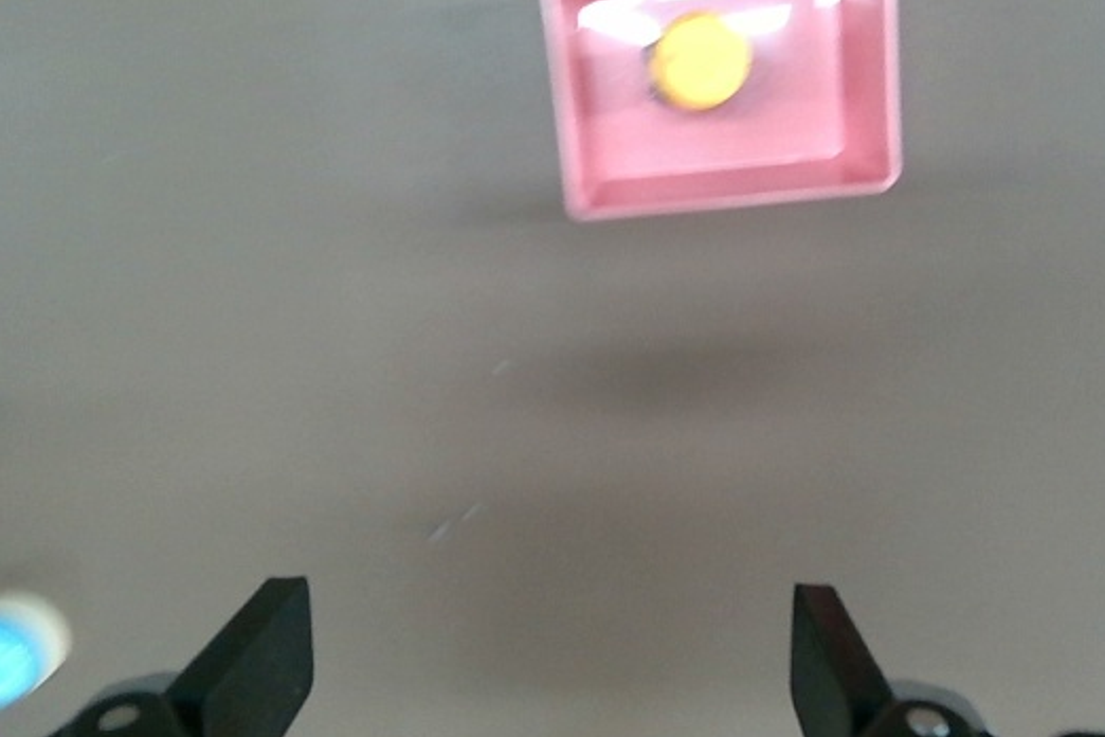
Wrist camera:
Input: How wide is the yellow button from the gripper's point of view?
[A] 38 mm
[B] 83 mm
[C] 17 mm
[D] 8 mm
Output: [A]
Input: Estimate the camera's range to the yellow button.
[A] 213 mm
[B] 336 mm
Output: [B]
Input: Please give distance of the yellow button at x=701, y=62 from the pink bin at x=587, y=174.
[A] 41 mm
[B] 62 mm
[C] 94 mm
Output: [C]
